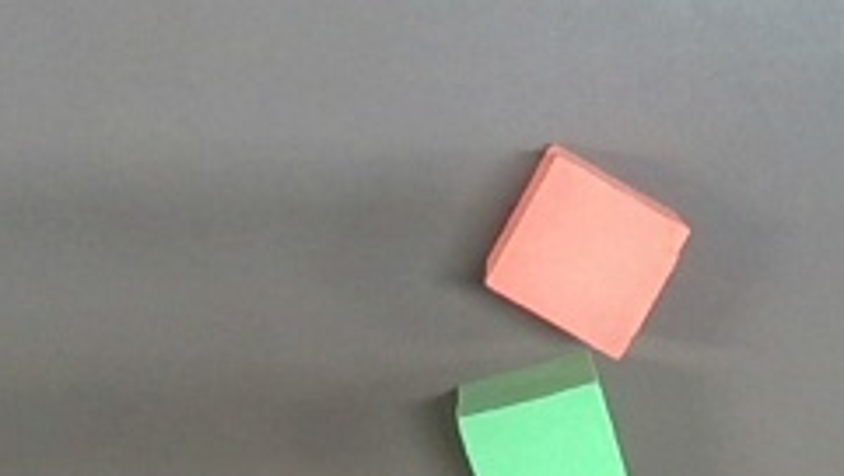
the orange block at (x=586, y=250) / the green cube at (x=541, y=439) distance:
7.8 centimetres.
the orange block width (real):
6.4 centimetres.
